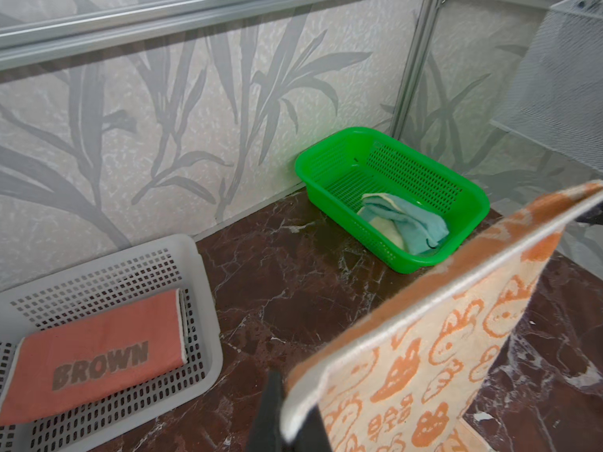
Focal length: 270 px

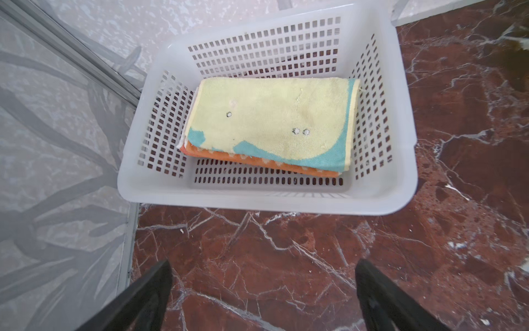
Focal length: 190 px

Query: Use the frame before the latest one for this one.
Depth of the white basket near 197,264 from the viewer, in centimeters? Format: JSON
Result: {"value_cm": 45.4}
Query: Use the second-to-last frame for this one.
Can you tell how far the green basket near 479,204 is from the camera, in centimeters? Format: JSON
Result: {"value_cm": 53.8}
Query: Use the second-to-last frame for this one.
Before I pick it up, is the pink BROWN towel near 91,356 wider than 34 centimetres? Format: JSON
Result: {"value": false}
